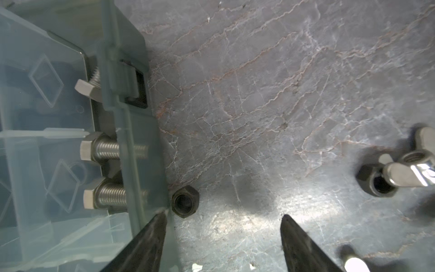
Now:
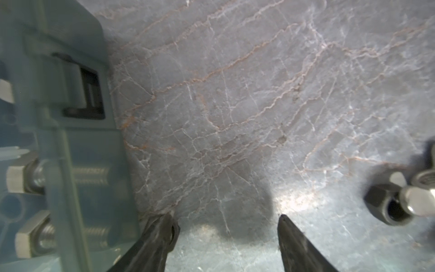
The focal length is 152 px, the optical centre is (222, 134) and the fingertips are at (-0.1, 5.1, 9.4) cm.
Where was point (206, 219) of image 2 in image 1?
[221, 191]
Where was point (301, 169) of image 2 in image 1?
[300, 151]
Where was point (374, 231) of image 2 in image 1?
[365, 205]
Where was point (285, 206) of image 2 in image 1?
[287, 181]
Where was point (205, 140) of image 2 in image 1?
[221, 126]
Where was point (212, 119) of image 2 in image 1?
[227, 109]
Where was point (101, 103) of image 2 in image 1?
[145, 96]
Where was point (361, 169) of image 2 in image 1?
[352, 151]
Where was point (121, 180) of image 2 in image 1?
[156, 157]
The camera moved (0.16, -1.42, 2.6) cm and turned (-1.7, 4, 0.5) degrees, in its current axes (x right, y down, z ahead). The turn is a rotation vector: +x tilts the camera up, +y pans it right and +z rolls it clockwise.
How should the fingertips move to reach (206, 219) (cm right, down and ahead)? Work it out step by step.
Match in image 1: (221, 191)
Lens distortion: small
With the camera's turn undone = (221, 191) rotated by (1.7, -4, -0.5) degrees = (211, 186)
Shift in y = 186 - 219 = -33 px
Pixels from centre = 186 - 134 = 52 px
Depth = (focal length * move down - pixels from centre * move ahead) / shift = (152 * (-1.42) - 52 * 2.6) / (-33) = (-215.84 - 135.2) / (-33) = -351.04 / (-33) = 10.6 cm
Right of the camera ~ -1.1 cm
Down from the camera ~ 5.6 cm
Offset = (right, down, depth) - fingertips = (-1.1, 5.6, 10.6) - (-0.1, 5.1, 9.4) = (-1.0, 0.5, 1.2) cm
Between the fingers? maybe
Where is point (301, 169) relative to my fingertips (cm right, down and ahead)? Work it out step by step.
Match in image 1: (300, 151)
Lens distortion: small
With the camera's turn undone = (300, 151) rotated by (1.7, -4, -0.5) degrees = (287, 145)
Shift in y = 145 - 169 = -24 px
Pixels from centre = 145 - 134 = 11 px
Depth = (focal length * move down - pixels from centre * move ahead) / shift = (152 * (-1.42) - 11 * 2.6) / (-24) = (-215.84 - 28.6) / (-24) = -244.44 / (-24) = 10.2 cm
Right of the camera = (x - centre x) * depth / focal length = (301 - 222) * 10.2 / 152 = 5.3 cm
Down from the camera = (y - centre y) * depth / focal length = (169 - 134) * 10.2 / 152 = 2.3 cm
Offset = (right, down, depth) - fingertips = (5.3, 2.3, 10.2) - (-0.1, 5.1, 9.4) = (5.4, -2.8, 0.8) cm
Between the fingers? no
